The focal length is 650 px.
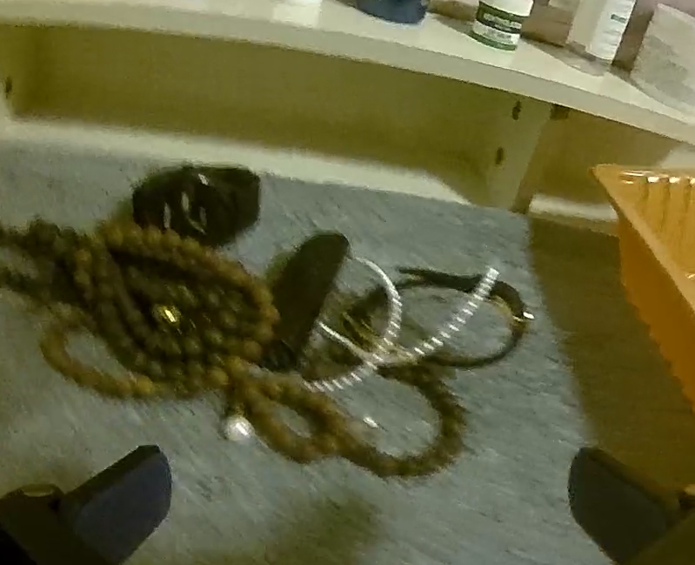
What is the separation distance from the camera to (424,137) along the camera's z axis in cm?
44.1

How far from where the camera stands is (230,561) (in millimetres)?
183

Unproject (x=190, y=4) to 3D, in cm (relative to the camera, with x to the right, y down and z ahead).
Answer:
(-8.1, -14.2, 30.4)

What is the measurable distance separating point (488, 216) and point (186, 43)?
0.731 ft

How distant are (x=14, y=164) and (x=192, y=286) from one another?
0.156 meters

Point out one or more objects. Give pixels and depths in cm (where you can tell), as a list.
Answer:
- shelf (304, 33): 31.0 cm
- white tub (686, 55): 34.3 cm
- black band (195, 198)
- pearl (238, 429): 21.7 cm
- long brown bead necklace (164, 320)
- small green-labelled jar (504, 16): 34.4 cm

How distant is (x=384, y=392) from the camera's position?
25.3 centimetres

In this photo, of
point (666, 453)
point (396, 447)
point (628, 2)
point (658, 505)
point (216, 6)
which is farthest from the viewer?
point (628, 2)

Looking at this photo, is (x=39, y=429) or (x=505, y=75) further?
(x=505, y=75)

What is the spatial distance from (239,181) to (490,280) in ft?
0.442

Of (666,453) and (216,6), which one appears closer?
(666,453)

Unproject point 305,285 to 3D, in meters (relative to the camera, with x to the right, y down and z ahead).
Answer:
(-0.017, 0.001, 0.266)

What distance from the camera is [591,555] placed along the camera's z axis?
0.208m

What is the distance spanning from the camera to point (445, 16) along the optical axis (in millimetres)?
382

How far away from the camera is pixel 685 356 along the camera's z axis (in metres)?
0.276

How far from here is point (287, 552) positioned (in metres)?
0.190

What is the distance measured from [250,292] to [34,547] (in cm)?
17.0

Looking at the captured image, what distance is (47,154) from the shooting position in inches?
13.11
